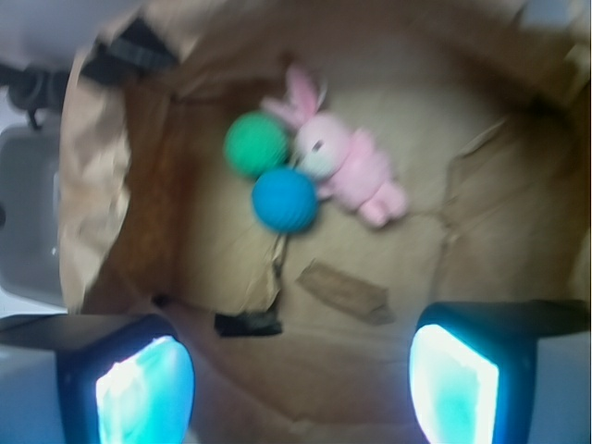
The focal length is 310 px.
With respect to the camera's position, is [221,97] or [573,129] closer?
[573,129]

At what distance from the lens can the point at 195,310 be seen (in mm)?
224

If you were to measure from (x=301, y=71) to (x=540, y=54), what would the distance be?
117mm

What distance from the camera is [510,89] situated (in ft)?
0.550

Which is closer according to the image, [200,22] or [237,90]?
[200,22]

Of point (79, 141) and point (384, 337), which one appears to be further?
point (384, 337)

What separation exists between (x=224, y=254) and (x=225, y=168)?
0.203 ft

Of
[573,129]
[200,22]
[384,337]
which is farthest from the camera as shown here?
[384,337]

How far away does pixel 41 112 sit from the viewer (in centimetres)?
27.5

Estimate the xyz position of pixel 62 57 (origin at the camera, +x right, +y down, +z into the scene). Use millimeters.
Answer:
(-188, -145, 242)

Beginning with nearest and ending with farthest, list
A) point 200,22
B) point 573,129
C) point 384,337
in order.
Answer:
point 200,22
point 573,129
point 384,337

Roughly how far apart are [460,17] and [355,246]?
13.5cm

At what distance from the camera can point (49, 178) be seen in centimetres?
35.5

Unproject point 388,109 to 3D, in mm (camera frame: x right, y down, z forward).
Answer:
(69, -75, 193)

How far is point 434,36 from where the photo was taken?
0.510ft

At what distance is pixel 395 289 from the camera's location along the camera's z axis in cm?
19.9

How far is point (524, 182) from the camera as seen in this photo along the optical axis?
173 mm

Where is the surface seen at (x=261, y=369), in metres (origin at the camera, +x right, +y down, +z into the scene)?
(-0.012, 0.089, 0.188)

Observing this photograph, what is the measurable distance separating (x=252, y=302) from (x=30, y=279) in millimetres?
290

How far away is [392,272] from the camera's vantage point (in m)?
0.199

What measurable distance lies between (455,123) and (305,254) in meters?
0.126

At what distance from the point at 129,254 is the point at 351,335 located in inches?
6.20

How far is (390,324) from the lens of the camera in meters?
0.199
